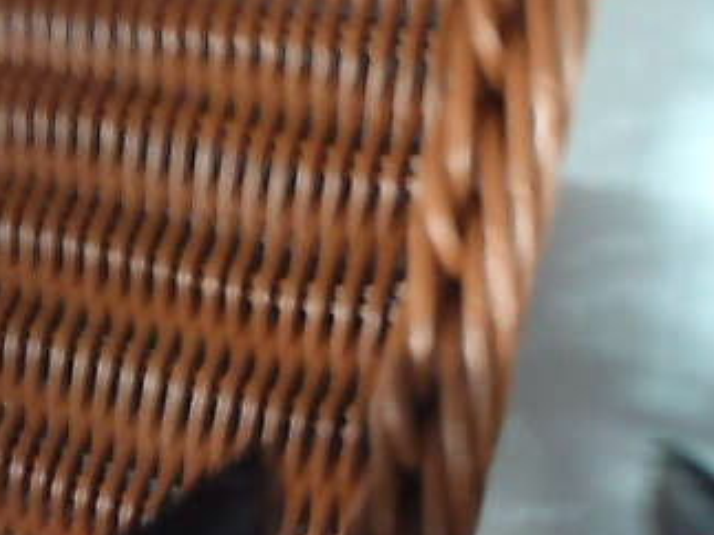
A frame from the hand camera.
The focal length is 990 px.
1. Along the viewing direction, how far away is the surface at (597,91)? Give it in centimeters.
The distance between the lens and the surface at (597,91) is 17.0 centimeters.
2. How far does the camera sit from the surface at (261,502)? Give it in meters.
In camera coordinates, the surface at (261,502) has a depth of 0.116 meters.
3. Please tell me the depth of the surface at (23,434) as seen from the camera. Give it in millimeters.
The estimated depth of the surface at (23,434) from the camera is 205 millimeters.
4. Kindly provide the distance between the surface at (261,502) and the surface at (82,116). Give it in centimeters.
The distance separating the surface at (261,502) and the surface at (82,116) is roughly 11.6 centimeters.
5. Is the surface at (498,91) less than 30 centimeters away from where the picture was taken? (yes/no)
yes
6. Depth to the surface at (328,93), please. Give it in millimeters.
The surface at (328,93) appears at a camera distance of 183 millimeters.
